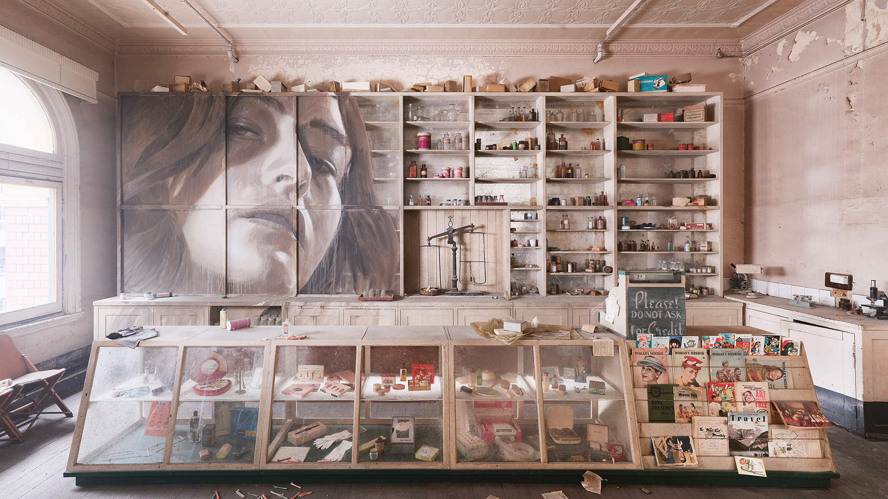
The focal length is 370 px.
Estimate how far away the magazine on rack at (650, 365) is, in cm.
238.1
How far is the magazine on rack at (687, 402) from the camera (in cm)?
234.6
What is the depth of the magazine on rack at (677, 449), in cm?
230.3
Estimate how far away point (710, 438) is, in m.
2.32
